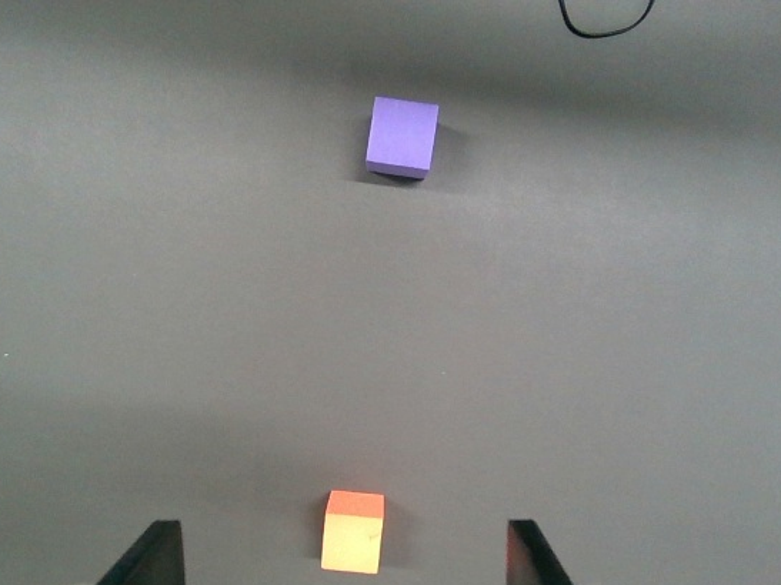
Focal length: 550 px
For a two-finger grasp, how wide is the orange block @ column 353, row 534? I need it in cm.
5.8 centimeters wide.
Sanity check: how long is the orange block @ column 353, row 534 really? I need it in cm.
Estimated 8.4 centimeters.
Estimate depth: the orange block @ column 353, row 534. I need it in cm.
57.8 centimeters.
